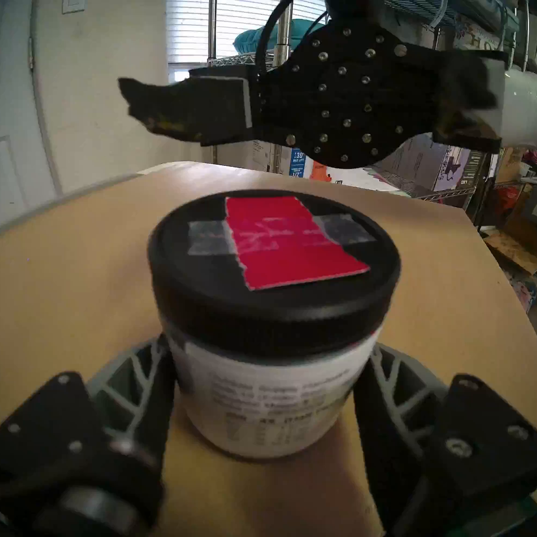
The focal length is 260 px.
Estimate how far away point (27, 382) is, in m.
0.106
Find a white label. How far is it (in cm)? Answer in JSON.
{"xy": [254, 409], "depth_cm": 7.1}
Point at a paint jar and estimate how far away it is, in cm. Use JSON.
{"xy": [270, 362], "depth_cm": 6.1}
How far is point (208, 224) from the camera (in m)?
0.078
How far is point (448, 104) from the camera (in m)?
0.110
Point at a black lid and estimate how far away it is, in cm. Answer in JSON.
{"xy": [203, 295], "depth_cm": 5.6}
